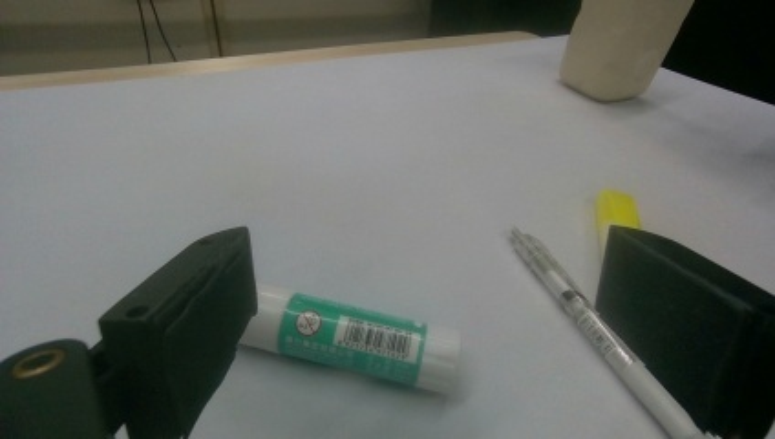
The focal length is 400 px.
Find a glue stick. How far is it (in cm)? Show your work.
Position in the image: (311, 328)
Opposite edges: (346, 368), (360, 309)
Size in pixels = sqrt((360 - 346)**2 + (368 - 309)**2) = 61 px
Real size ~ 2.3 cm
Distance from the camera = focal length * real size / size in pixels = 400 * 2.3 / 61 = 15.1 cm
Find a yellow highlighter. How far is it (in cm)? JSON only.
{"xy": [616, 205], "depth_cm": 25.9}
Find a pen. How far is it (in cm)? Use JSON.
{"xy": [633, 374], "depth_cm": 17.1}
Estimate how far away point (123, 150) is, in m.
0.277
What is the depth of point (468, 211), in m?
0.263
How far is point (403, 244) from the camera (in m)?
0.232
